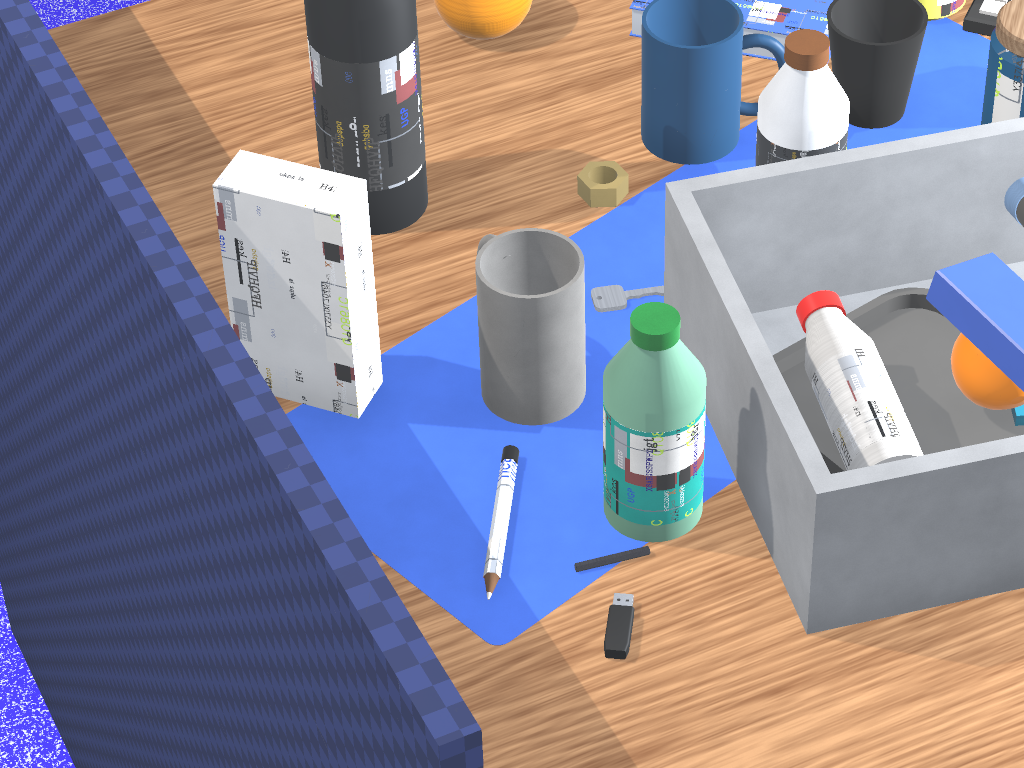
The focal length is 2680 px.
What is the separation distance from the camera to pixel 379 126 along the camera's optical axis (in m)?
1.85

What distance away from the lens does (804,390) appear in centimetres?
177.5

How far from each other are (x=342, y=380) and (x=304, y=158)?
28.5 cm

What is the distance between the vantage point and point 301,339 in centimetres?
174.6

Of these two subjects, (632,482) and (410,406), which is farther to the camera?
(410,406)

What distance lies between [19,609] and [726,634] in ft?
3.18

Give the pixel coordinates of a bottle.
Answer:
(853, 386)

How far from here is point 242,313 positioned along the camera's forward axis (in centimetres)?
175.2

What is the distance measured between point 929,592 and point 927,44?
1.938 ft

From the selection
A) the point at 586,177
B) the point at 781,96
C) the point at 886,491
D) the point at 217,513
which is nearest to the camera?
the point at 217,513

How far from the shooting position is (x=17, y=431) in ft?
6.69

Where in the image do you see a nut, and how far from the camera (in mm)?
(603,184), 1925 mm

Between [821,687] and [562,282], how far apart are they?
1.096ft

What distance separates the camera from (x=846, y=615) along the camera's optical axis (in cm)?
162.2

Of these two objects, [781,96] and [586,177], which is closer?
[781,96]

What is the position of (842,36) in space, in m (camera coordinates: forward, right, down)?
(1.937, 0.239, -0.251)

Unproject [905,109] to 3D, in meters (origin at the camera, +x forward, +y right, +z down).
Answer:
(2.008, 0.295, -0.205)

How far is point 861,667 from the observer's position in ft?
5.26

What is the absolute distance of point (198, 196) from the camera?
6.414ft
